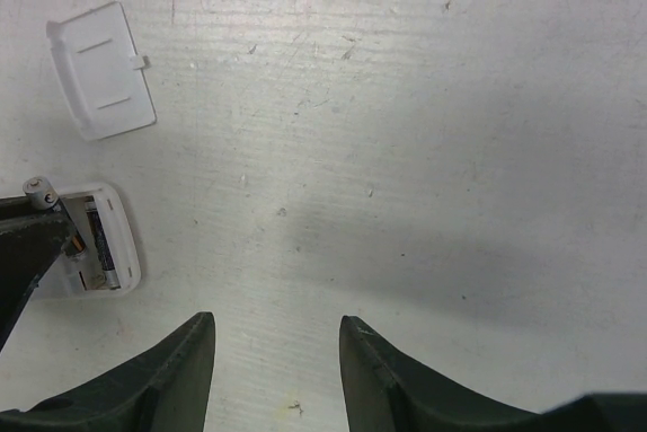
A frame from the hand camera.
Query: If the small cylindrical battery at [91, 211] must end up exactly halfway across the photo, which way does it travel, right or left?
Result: right
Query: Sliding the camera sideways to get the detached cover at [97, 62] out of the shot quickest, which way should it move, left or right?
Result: right
